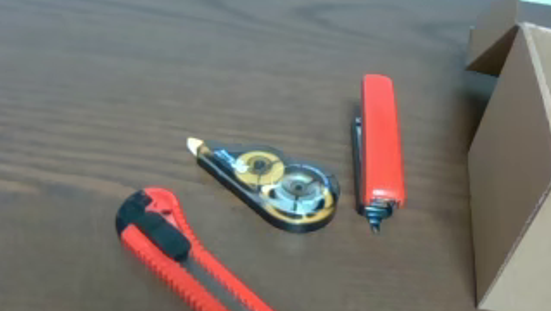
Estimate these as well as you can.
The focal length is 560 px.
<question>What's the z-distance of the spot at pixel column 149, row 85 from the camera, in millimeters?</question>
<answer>403 millimeters</answer>
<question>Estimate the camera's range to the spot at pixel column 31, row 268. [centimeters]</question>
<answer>27.6 centimeters</answer>
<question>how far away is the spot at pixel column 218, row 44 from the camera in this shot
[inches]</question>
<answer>18.0 inches</answer>
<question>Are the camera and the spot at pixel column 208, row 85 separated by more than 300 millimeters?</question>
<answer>Yes</answer>
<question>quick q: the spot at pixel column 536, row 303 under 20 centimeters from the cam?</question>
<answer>No</answer>
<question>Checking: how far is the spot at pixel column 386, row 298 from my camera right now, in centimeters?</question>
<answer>27.9 centimeters</answer>
